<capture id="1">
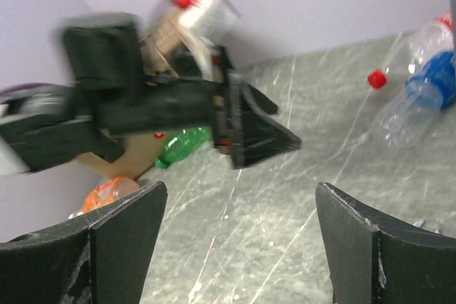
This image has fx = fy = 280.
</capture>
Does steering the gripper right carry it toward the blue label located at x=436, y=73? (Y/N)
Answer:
Y
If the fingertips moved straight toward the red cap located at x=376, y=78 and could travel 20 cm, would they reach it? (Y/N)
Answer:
N
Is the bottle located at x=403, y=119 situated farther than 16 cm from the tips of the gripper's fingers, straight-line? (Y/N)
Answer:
Y
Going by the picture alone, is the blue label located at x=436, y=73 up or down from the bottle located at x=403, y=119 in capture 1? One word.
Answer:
up
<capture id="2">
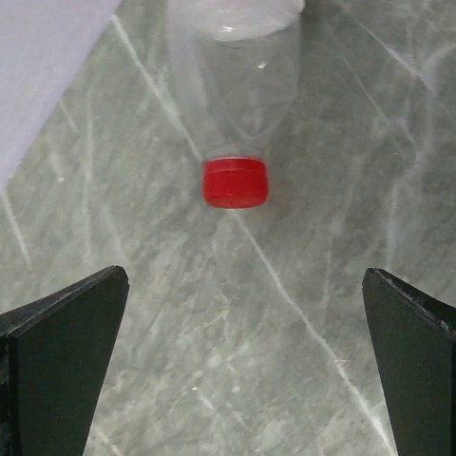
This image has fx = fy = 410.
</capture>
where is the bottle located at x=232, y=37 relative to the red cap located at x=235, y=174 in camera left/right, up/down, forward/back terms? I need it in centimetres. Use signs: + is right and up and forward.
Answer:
-0.3, 7.5, 2.5
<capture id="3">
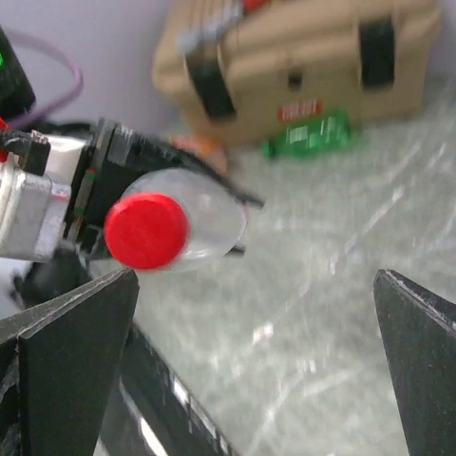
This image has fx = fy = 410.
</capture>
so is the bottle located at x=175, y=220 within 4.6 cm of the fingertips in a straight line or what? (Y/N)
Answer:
N
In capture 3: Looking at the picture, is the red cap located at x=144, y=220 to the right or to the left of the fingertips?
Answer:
left
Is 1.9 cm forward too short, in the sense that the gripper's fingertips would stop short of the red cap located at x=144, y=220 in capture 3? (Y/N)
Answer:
Y
